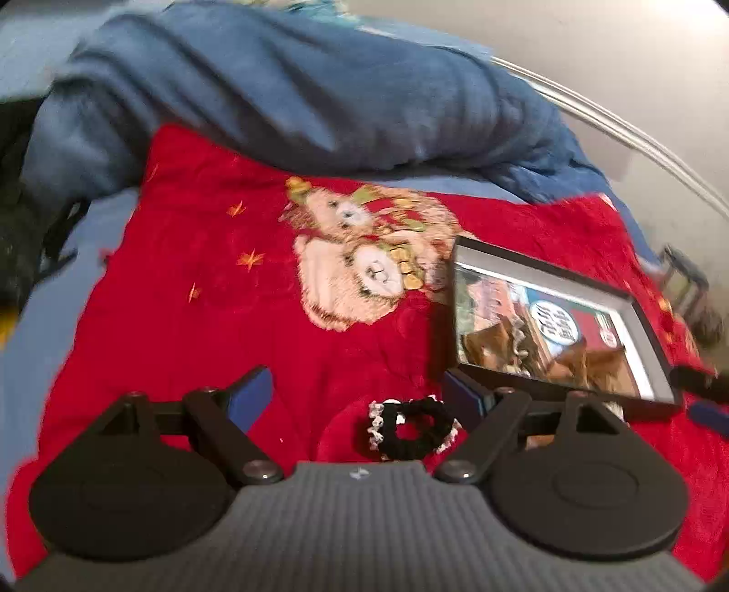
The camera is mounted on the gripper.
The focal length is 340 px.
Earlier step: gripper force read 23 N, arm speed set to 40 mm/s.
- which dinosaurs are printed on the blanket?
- none, they're teddy bears
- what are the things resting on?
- a red blanket
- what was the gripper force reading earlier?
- 23 N
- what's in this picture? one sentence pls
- A black gripper is over a red blanket with a teddy bear design, with an open box of assorted items on it and bunched-up blue bedding behind.
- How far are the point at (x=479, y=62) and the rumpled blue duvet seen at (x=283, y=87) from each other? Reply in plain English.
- About 41.0 centimeters, straight-line.
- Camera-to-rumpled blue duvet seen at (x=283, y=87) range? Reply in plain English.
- It's about 46.4 centimeters away.
